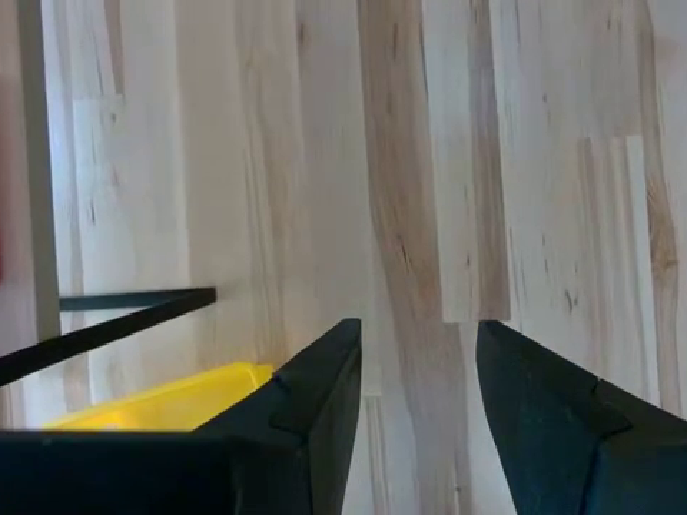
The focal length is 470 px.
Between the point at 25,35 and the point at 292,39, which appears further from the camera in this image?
the point at 292,39

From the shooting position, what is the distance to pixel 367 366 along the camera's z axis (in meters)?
0.319

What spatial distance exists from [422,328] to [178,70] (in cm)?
25.7

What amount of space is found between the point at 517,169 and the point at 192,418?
0.288m

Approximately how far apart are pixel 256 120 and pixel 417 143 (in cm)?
11.6

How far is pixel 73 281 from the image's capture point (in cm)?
37.0

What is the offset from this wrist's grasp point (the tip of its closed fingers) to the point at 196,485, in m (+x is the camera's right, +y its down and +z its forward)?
(-0.031, -0.003, -0.072)

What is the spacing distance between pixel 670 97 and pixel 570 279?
13.1 cm

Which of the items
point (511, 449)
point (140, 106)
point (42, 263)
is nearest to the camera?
point (511, 449)

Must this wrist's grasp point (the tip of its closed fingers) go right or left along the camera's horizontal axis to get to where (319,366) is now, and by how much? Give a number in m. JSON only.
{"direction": "left", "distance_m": 0.024}

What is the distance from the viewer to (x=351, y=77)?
0.322 meters

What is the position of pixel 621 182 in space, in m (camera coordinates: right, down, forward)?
(0.179, -0.048, 0.282)

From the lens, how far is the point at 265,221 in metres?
0.336

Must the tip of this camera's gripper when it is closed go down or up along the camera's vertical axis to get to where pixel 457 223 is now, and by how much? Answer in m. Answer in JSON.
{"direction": "up", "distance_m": 0.043}

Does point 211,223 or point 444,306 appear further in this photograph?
point 211,223

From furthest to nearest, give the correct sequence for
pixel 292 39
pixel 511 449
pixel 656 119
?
pixel 292 39, pixel 656 119, pixel 511 449

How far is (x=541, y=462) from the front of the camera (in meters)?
0.071

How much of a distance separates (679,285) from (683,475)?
294mm

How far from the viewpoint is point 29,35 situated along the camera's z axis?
208mm

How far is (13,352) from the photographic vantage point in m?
0.188

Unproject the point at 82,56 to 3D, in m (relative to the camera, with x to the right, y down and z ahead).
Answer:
(-0.197, -0.152, 0.369)

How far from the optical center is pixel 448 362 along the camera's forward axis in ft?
1.005

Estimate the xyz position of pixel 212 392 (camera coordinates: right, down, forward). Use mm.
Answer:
(-93, 97, 341)

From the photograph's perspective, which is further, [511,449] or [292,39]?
[292,39]

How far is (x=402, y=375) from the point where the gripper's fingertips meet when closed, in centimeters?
21.5

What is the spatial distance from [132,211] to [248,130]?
0.107 meters

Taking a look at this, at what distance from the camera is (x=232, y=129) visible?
34.1 centimetres
